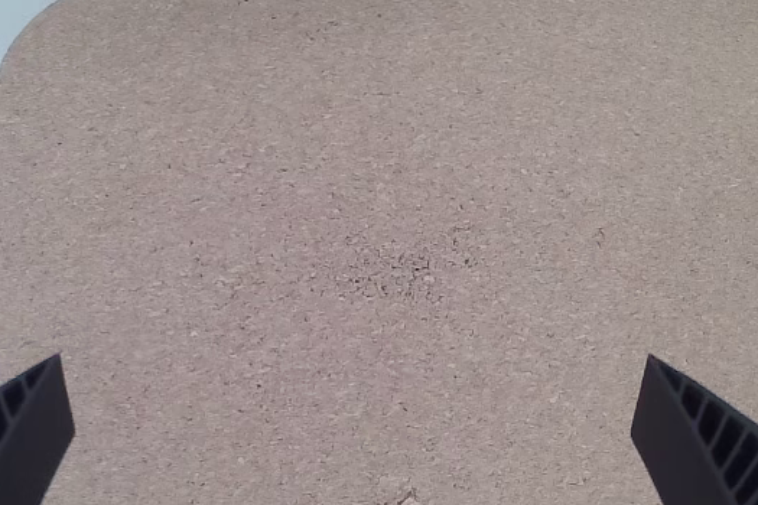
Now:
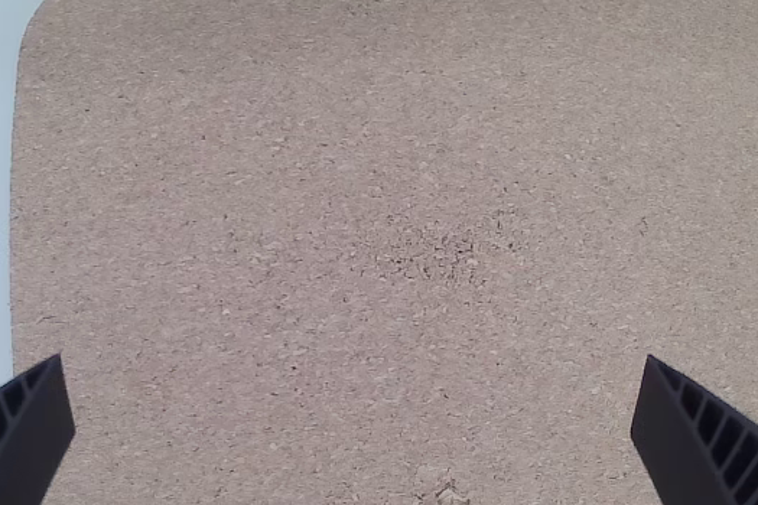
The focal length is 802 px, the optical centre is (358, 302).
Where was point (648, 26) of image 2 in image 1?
[607, 36]
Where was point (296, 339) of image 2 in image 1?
[260, 358]
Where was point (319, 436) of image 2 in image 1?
[285, 450]
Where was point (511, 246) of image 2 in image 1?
[467, 261]
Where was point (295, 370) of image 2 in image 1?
[260, 387]
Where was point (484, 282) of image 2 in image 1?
[441, 297]
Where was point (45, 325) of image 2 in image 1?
[26, 350]
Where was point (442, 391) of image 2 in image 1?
[401, 404]
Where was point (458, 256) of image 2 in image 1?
[415, 273]
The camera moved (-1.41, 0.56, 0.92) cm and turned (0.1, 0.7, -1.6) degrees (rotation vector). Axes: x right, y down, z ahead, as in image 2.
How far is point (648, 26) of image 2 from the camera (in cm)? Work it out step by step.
Match in image 1: (607, 36)
Lens distortion: too large to triangulate
Depth ≈ 24.3 cm
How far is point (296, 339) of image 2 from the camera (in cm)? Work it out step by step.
Match in image 1: (260, 358)
Lens distortion: small
Without the rotation = (260, 358) rotated by (-0.1, -0.7, 1.6) degrees = (248, 357)
Parallax in x = 248 − 296 = -48 px
Pixels from centre = 248 − 358 = -110 px
Depth = (focal length × move right − pixels from centre × move ahead) / parallax = (802 × (-1.41) − (-110) × 0.92) / (-48) = (-1130.82 − (-101.2)) / (-48) = -1029.62 / (-48) = 21.5 cm
